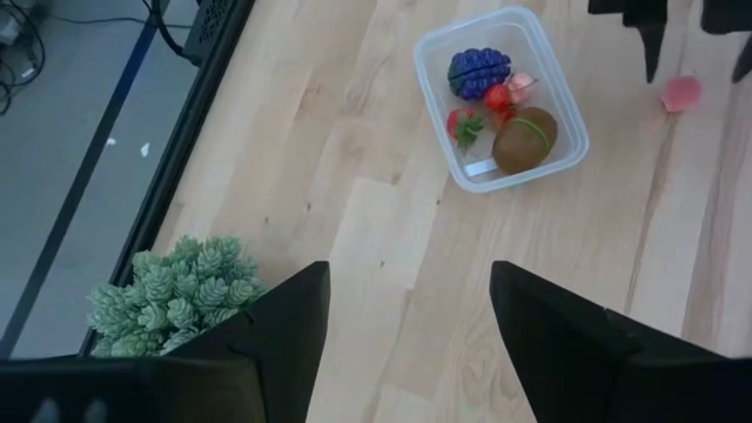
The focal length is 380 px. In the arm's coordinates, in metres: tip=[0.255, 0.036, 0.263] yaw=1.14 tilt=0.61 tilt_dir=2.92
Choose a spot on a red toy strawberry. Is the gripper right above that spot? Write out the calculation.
Red toy strawberry: pixel (463, 122)
Going straight down, the gripper lands at: (431, 302)
Error right in the picture ≈ 0.038 m
Error up in the picture ≈ 0.169 m
Picture right, in the arm's axes = (cos(yaw), sin(yaw)) = (cos(1.14), sin(1.14)) = (0.418, 0.909)
Picture up, in the arm's axes = (-sin(yaw), cos(yaw)) = (-0.909, 0.418)
Move = error right × picture right + error up × picture up = 0.038 × (0.418, 0.909) + 0.169 × (-0.909, 0.418) = (-0.138, 0.105) m
Target = tip + move = (0.255, 0.036) + (-0.138, 0.105) = (0.117, 0.141) m
Length of the move = √((-0.138)² + 0.105²) = 0.173 m
Lined up (within 0.02 m)? 0.173 ≥ 0.02, so no
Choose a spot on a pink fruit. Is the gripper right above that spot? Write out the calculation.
Pink fruit: pixel (683, 92)
Going straight down, the gripper lands at: (431, 302)
Error right in the picture ≈ 0.242 m
Error up in the picture ≈ 0.188 m
Picture right, in the arm's axes = (cos(yaw), sin(yaw)) = (cos(1.14), sin(1.14)) = (0.418, 0.909)
Picture up, in the arm's axes = (-sin(yaw), cos(yaw)) = (-0.909, 0.418)
Move = error right × picture right + error up × picture up = 0.242 × (0.418, 0.909) + 0.188 × (-0.909, 0.418) = (-0.070, 0.299) m
Target = tip + move = (0.255, 0.036) + (-0.070, 0.299) = (0.185, 0.335) m
Length of the move = √((-0.070)² + 0.299²) = 0.307 m
Lined up (within 0.02 m)? 0.307 ≥ 0.02, so no
